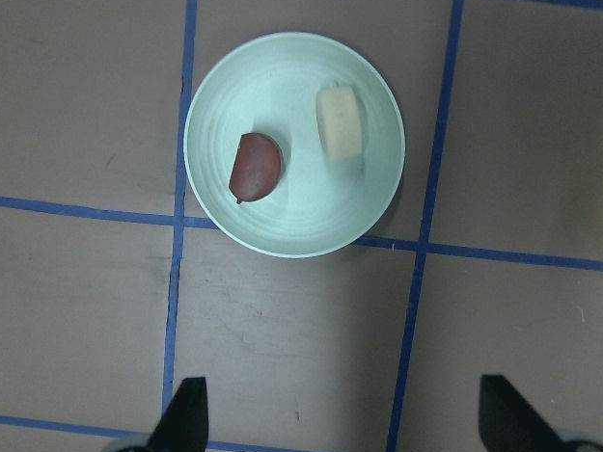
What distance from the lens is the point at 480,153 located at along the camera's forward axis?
1.388 ft

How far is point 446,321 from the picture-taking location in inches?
17.82

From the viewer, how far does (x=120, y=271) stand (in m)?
0.453

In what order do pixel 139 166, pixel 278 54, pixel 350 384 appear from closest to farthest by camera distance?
pixel 278 54, pixel 139 166, pixel 350 384

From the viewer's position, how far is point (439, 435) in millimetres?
474

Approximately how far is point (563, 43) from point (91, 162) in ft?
1.504

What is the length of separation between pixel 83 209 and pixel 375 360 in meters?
0.332

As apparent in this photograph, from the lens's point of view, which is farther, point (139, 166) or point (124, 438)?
point (124, 438)

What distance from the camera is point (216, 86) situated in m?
0.404

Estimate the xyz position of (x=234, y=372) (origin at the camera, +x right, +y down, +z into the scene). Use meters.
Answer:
(-0.070, 0.154, 0.469)

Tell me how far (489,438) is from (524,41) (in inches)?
15.14

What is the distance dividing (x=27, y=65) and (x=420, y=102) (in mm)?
372

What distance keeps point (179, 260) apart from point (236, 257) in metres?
0.058

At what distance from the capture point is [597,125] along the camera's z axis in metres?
0.415

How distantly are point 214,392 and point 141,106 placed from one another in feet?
0.985

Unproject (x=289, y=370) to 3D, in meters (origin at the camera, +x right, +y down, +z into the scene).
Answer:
(-0.012, 0.151, 0.467)

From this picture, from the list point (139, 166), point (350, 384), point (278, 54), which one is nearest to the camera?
point (278, 54)

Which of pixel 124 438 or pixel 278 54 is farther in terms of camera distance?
pixel 124 438

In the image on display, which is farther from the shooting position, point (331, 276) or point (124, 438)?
point (124, 438)

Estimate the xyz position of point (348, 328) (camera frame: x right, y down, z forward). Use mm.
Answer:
(48, 105, 457)

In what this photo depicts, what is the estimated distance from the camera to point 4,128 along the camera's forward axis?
43.2cm

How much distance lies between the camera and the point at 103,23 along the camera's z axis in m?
0.413

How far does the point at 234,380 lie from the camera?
47.0cm
